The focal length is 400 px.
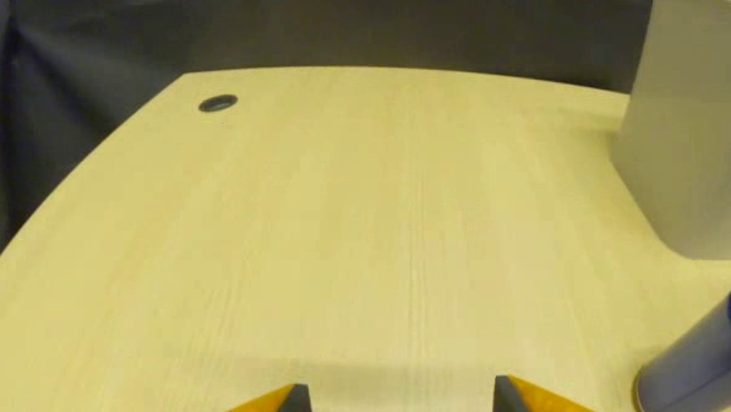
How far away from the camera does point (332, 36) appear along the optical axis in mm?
570

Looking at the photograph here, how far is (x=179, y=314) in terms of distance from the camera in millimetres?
235

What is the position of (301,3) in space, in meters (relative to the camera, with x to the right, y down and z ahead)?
(-0.105, -0.358, 0.531)

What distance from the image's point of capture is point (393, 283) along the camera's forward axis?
0.840ft

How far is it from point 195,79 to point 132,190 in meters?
0.35

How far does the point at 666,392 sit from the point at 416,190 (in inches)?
10.29

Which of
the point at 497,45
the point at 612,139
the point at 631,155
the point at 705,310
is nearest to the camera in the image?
the point at 705,310

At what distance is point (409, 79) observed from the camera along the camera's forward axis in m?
0.56

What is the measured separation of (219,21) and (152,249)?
1.592 ft

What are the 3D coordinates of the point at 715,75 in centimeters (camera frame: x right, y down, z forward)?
(25.7, -11.7, 18.8)

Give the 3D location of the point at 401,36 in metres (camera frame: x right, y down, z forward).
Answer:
(0.050, -0.299, 0.555)

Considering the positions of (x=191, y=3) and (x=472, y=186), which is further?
(x=191, y=3)

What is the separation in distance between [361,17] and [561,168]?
0.40 metres

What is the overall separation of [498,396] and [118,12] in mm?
831

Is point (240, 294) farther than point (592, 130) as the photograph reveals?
No

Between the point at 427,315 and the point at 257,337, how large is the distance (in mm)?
108

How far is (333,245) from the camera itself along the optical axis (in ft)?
0.94

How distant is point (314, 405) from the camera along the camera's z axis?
187 millimetres

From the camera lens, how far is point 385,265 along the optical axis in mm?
268

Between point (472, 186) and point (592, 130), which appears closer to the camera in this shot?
point (472, 186)

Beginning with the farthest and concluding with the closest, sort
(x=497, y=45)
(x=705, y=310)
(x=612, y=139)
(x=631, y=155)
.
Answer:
(x=497, y=45)
(x=612, y=139)
(x=631, y=155)
(x=705, y=310)

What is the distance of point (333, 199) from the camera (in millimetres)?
328

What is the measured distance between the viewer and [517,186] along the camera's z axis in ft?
1.11
